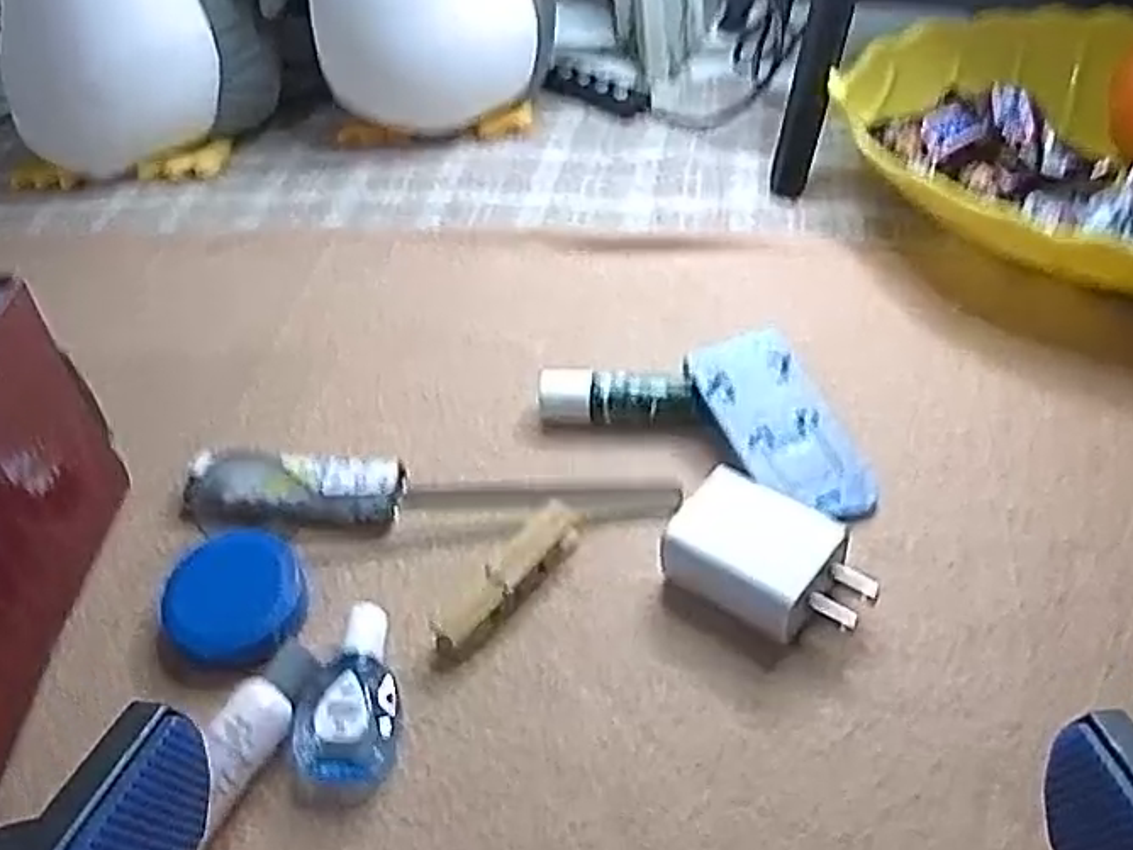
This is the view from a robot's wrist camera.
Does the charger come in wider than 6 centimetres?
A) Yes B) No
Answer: B
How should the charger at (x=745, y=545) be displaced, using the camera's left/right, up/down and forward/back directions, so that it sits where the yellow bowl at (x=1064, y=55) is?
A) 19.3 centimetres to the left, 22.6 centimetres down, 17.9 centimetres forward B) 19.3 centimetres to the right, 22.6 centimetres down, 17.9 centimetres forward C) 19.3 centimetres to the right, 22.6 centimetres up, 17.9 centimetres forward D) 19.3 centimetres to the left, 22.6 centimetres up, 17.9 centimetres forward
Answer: C
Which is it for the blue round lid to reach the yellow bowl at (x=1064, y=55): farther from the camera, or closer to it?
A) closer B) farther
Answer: B
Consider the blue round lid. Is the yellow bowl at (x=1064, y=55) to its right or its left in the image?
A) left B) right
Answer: B
